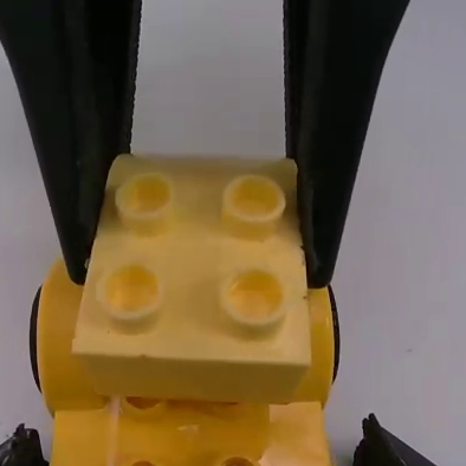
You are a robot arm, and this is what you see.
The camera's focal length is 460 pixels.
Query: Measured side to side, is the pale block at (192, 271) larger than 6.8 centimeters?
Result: No
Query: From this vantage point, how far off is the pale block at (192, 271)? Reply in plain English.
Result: Around 7.3 centimeters.
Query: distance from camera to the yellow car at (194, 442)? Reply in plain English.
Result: The yellow car at (194, 442) sits about 8.6 centimeters away.
